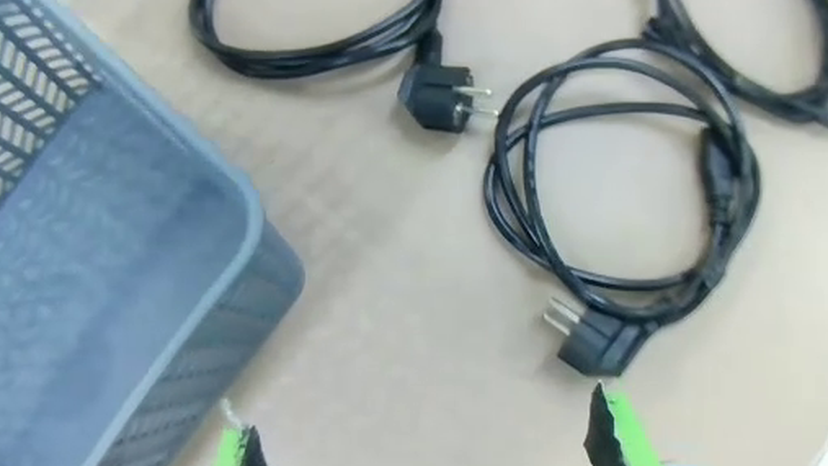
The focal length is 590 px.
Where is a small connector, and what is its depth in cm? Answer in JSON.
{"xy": [601, 345], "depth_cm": 28.4}
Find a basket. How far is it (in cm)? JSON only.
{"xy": [103, 275], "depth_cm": 31.5}
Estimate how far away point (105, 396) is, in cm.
30.6
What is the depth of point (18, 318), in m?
0.31
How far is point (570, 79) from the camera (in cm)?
33.6
